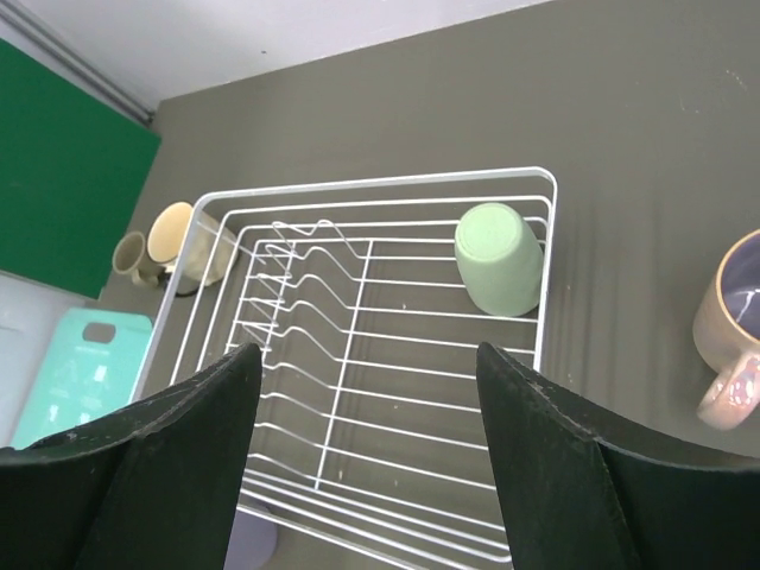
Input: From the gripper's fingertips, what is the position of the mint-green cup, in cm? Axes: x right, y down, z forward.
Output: (9.2, -5.0, 20.1)
